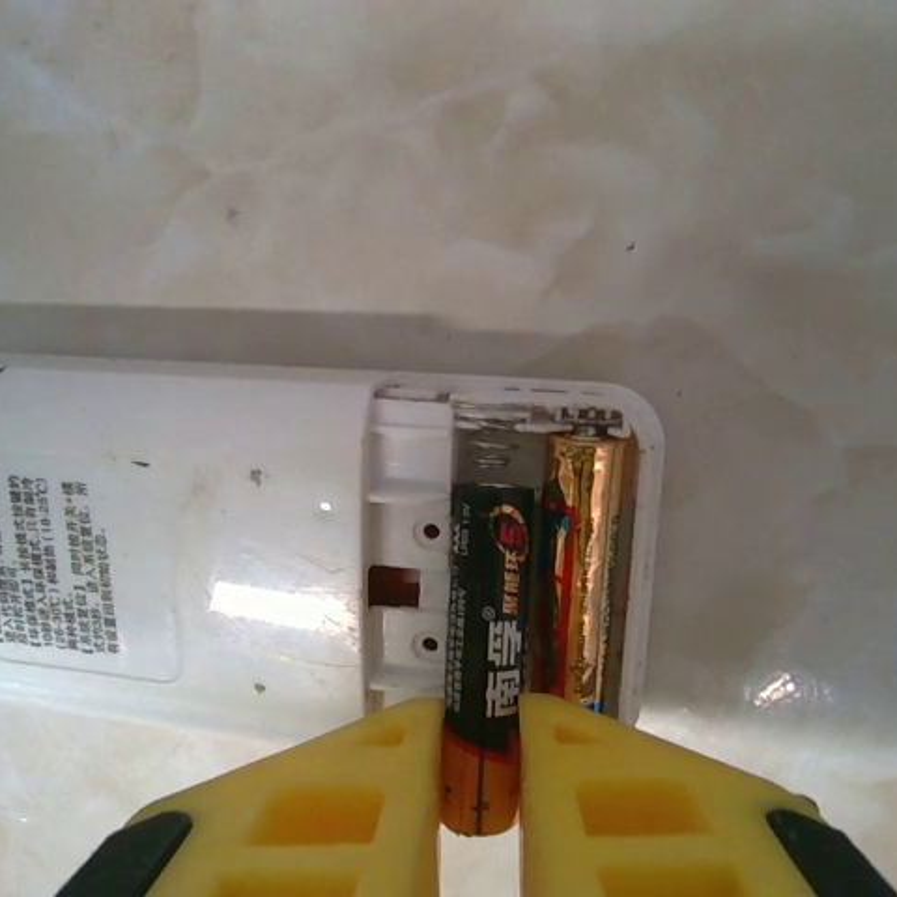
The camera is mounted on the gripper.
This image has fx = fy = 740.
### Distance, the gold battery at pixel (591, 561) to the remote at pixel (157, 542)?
57 mm

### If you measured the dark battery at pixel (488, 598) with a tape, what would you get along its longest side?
45 mm

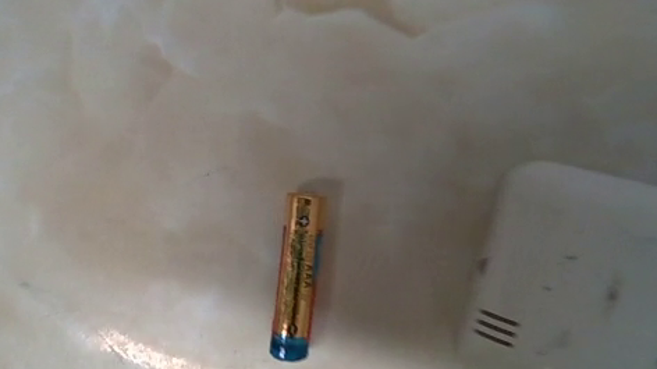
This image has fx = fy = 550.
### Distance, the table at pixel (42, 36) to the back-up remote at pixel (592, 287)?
155 mm

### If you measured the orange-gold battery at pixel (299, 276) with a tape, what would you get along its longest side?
43 mm

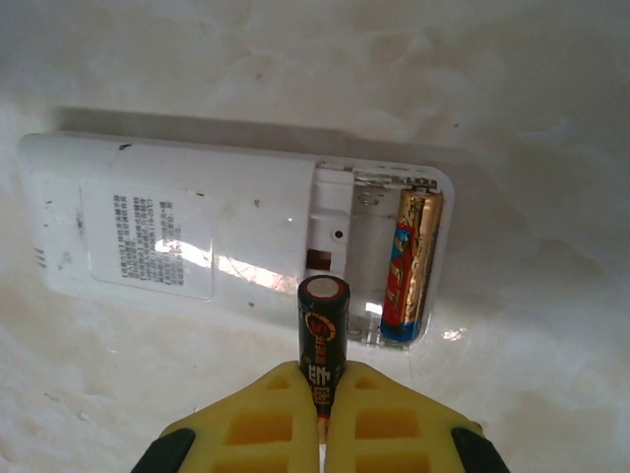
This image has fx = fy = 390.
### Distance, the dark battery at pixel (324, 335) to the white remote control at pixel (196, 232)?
49 mm

